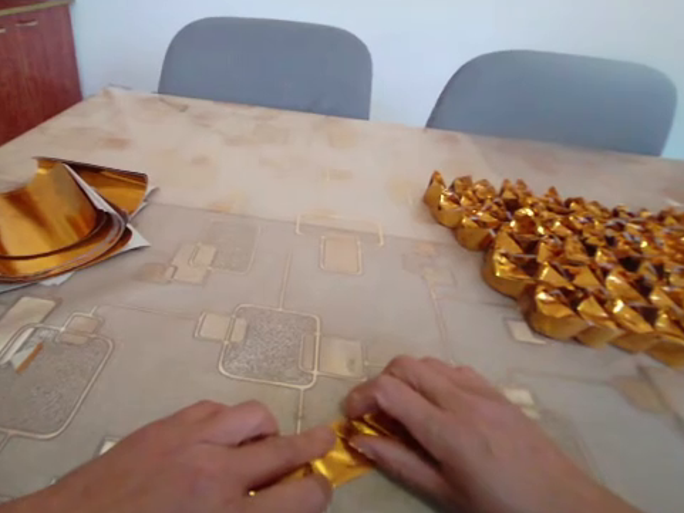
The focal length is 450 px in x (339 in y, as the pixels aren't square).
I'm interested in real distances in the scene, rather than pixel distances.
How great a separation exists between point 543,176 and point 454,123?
230mm

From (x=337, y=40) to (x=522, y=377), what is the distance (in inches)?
30.51

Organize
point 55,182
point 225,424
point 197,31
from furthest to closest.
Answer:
point 197,31
point 55,182
point 225,424

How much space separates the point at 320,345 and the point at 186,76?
0.721 m

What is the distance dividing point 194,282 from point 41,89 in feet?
5.103

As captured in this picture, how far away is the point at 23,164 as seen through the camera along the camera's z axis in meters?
0.442

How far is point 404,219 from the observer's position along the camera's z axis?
1.685 feet

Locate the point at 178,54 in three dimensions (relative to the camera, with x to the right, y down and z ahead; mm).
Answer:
(-304, -501, 729)

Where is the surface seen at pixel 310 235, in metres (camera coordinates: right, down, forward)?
(-0.034, -0.029, 0.453)

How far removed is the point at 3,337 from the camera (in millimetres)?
281

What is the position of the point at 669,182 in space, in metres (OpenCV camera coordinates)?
(0.470, -0.153, 0.752)

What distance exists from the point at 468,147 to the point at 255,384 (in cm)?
61.3

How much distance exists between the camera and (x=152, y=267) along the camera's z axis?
14.31 inches

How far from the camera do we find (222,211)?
0.452 metres

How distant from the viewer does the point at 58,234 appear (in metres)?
0.327

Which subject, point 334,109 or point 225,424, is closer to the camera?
point 225,424

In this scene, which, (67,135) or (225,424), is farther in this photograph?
(67,135)

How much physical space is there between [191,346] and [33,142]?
419 mm

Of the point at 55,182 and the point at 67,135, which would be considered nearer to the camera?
the point at 55,182

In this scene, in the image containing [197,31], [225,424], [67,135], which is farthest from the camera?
[197,31]

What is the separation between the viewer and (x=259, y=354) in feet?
1.066

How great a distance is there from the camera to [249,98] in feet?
2.624

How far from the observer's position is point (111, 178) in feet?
1.376
